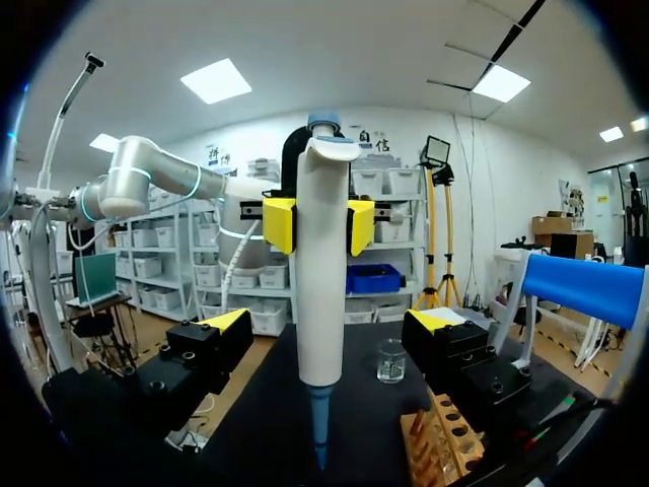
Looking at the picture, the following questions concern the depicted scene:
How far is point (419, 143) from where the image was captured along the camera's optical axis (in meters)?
2.25

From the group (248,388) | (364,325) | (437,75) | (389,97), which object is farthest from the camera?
(389,97)

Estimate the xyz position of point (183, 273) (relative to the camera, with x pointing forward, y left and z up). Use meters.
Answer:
(2.298, 1.902, -0.468)

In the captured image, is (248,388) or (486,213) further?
(486,213)

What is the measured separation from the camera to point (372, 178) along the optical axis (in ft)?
6.01

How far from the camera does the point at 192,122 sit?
2.18 m

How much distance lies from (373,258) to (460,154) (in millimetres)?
1746

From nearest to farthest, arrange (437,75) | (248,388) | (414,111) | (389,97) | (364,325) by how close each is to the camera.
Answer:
1. (248,388)
2. (364,325)
3. (437,75)
4. (389,97)
5. (414,111)

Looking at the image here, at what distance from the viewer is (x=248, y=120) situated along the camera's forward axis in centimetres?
243.8

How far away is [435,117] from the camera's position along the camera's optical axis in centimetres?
221.5

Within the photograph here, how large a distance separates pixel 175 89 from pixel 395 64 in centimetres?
228.2

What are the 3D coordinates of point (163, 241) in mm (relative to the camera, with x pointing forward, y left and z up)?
(1978, 1948, -52)

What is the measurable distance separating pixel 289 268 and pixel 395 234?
0.98 m

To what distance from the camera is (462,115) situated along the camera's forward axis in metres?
2.17

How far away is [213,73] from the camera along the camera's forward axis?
1.36 meters

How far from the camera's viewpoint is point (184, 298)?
6.470 feet

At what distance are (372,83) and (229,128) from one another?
1955 mm

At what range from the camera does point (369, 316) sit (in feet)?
6.09

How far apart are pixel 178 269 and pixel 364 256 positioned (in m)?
2.11

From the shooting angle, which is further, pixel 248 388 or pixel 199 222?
pixel 199 222

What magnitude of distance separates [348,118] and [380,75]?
733 mm

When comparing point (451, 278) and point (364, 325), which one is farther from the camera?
point (451, 278)

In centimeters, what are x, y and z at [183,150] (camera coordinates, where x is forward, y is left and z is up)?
(254.6, 225.2, 134.2)
